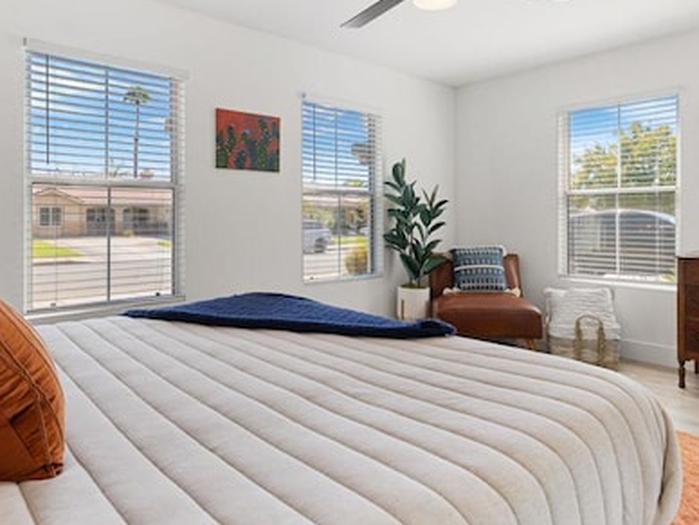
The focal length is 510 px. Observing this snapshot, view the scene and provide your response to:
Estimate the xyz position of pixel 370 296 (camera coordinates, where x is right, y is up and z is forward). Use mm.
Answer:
(180, -303, 4759)

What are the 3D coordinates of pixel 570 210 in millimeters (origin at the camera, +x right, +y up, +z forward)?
(2008, 490, 4768)

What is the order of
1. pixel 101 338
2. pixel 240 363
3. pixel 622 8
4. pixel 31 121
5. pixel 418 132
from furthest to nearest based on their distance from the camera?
pixel 418 132 > pixel 622 8 > pixel 31 121 > pixel 101 338 > pixel 240 363

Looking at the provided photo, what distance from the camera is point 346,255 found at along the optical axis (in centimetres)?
463

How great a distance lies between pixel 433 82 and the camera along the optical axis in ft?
17.1

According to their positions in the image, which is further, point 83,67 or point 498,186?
point 498,186

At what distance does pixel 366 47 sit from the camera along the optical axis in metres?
4.18

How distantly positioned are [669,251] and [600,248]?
53cm

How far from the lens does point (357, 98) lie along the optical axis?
4501 millimetres

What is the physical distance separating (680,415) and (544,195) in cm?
224

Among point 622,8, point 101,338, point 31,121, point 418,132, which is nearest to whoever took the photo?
point 101,338

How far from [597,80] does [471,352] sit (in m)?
3.70

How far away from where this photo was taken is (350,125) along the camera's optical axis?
4.55 meters

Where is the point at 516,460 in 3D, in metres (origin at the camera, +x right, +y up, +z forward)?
(0.31, -0.37, 1.00)

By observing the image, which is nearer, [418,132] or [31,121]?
[31,121]

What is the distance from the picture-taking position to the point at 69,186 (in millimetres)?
3050

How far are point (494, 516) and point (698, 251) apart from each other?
389 centimetres

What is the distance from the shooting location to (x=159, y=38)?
129 inches

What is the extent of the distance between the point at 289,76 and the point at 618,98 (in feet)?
8.98

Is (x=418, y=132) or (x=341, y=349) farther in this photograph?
(x=418, y=132)

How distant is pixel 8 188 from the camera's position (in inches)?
110

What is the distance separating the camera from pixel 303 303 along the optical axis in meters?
2.47

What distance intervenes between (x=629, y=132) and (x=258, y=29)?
3.14m
